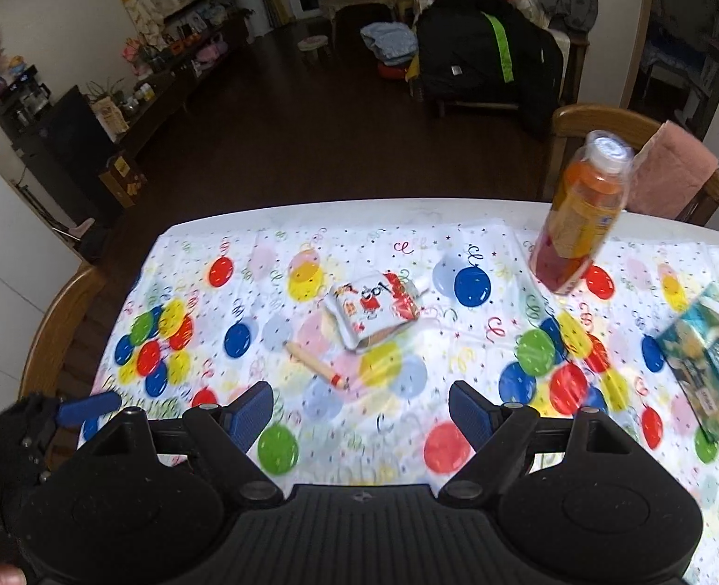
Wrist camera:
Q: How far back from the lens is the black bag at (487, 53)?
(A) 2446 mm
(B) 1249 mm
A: (B) 1249 mm
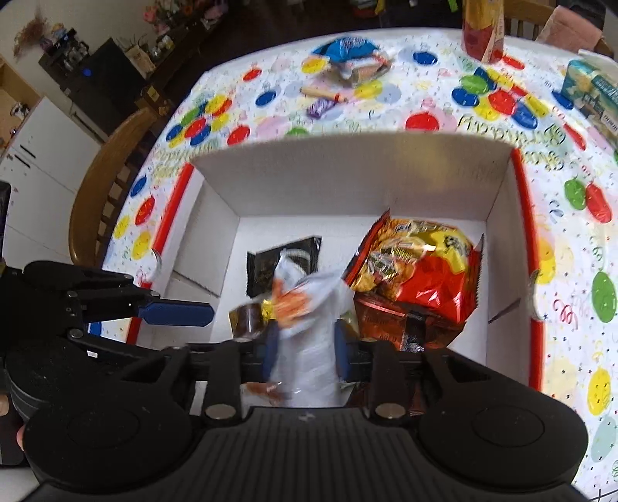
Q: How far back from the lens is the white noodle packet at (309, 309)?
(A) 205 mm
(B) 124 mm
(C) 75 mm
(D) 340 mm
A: (B) 124 mm
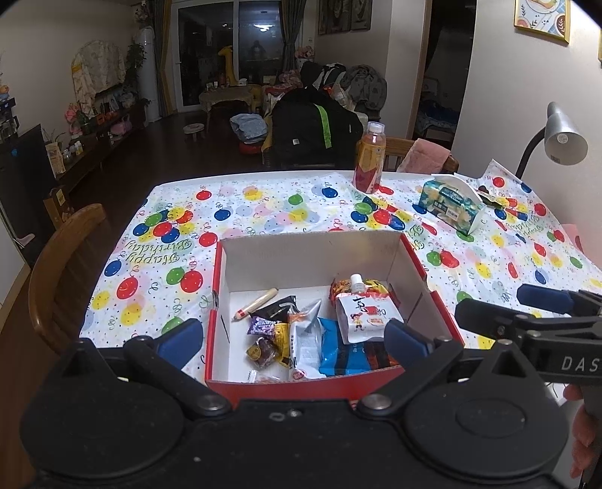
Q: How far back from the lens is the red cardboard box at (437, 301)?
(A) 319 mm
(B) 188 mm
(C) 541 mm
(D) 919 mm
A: (A) 319 mm
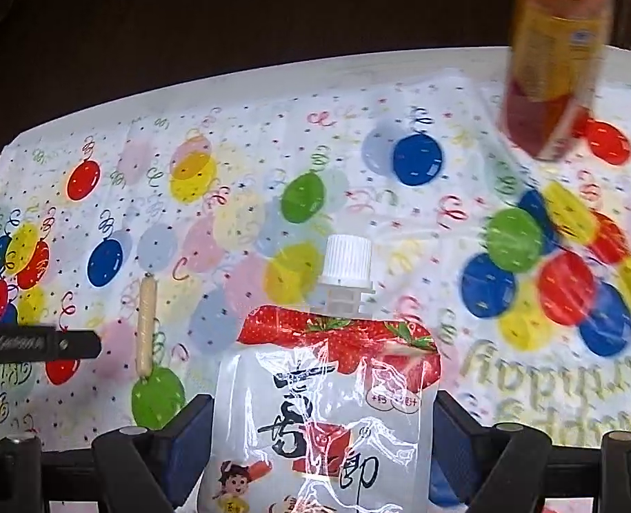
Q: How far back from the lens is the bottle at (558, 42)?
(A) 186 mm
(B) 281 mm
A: (B) 281 mm
